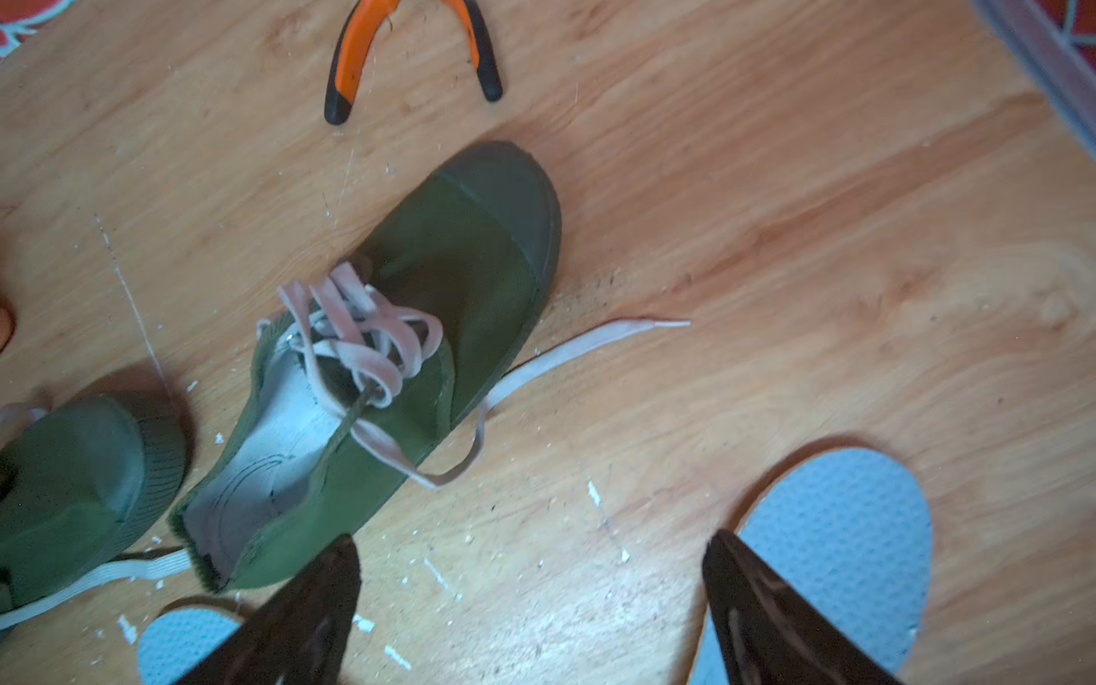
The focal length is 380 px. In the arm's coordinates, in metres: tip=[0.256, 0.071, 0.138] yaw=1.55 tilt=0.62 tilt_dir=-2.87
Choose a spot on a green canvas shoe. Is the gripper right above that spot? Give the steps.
Green canvas shoe: pixel (374, 369)
Going straight down, the gripper lands at: (583, 459)
Offset right in the picture ≈ -0.066 m
Offset up in the picture ≈ 0.044 m
Picture right, in the arm's axes = (cos(yaw), sin(yaw)) = (cos(1.55), sin(1.55)) = (0.021, 1.000)
Picture up, in the arm's axes = (-sin(yaw), cos(yaw)) = (-1.000, 0.021)
Move = offset right · picture right + offset up · picture up = -0.066 · (0.021, 1.000) + 0.044 · (-1.000, 0.021) = (-0.045, -0.065) m
New position = tip + move = (0.256, 0.071) + (-0.045, -0.065) = (0.211, 0.006) m
Distance to move = √((-0.045)² + (-0.065)²) = 0.079 m
Lined up (within 0.02 m)? 0.079 ≥ 0.02, so no
